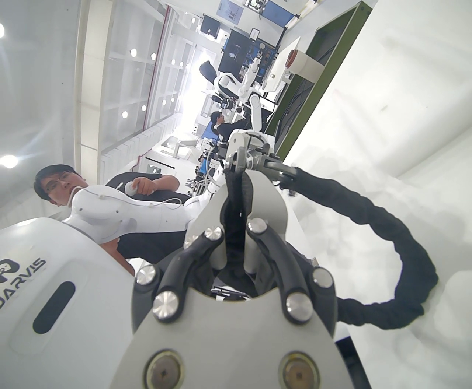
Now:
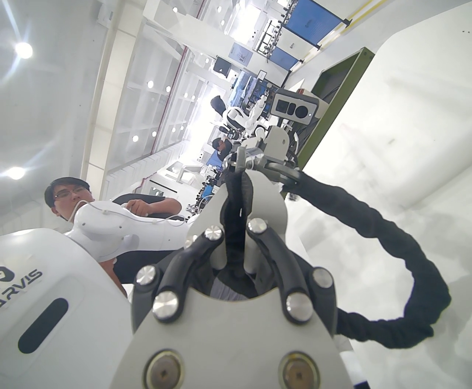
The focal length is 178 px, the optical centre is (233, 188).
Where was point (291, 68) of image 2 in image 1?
[286, 25]
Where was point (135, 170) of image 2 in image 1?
[129, 148]
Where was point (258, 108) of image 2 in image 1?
[251, 73]
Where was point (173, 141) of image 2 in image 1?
[164, 114]
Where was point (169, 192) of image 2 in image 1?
[166, 168]
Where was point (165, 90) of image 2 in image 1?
[150, 58]
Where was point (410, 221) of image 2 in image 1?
[397, 190]
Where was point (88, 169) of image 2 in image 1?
[81, 151]
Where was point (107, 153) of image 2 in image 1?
[98, 132]
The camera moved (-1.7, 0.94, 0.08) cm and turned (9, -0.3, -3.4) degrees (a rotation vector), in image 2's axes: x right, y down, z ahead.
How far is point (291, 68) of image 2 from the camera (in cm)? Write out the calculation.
Same point in image 1: (286, 25)
Lens distortion: too large to triangulate
Depth by eye ≈ 510.4 cm
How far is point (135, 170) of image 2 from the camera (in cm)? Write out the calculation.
Same point in image 1: (129, 148)
Lens distortion: small
Without the rotation = (129, 148) rotated by (-9, 0.3, 3.4) degrees = (134, 171)
Parallax in x = 134 − 135 = -1 px, too small to triangulate
Depth by eye ≈ 558.5 cm
